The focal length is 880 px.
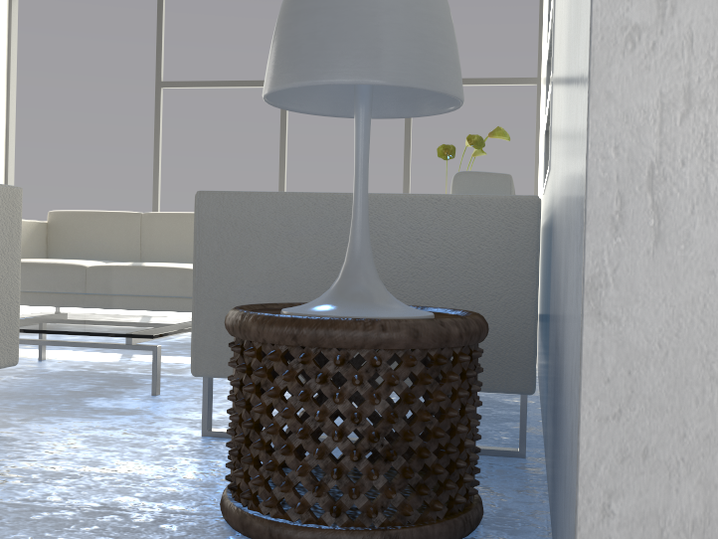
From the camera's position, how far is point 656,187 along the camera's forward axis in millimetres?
827

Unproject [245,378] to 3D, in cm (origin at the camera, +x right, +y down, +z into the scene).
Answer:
(-18, 17, 142)

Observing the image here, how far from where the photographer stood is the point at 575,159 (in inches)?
40.8

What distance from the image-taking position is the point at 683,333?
0.82m

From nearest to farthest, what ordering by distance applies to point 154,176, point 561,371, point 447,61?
point 561,371
point 447,61
point 154,176

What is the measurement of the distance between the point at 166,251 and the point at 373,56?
3.67 meters

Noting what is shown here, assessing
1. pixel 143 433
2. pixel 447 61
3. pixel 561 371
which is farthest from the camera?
pixel 143 433

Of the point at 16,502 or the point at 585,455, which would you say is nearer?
the point at 585,455

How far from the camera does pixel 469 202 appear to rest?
1.95 metres

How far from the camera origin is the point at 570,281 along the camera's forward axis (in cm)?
107

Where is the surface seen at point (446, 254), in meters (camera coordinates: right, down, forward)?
(0.19, -0.03, 1.97)

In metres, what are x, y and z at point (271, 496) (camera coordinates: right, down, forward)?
(-0.13, 0.35, 1.37)

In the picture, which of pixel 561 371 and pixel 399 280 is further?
pixel 399 280

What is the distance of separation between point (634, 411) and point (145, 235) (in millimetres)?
4307

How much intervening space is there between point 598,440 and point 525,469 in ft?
3.56

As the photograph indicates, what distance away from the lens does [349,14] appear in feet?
4.48

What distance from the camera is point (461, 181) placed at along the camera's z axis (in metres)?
2.04

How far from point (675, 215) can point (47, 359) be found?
10.2 feet

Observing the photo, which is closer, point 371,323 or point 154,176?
point 371,323

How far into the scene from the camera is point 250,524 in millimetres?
1372

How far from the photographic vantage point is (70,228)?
496cm

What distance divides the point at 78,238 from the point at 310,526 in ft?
13.0

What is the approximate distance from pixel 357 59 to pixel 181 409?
4.72 feet
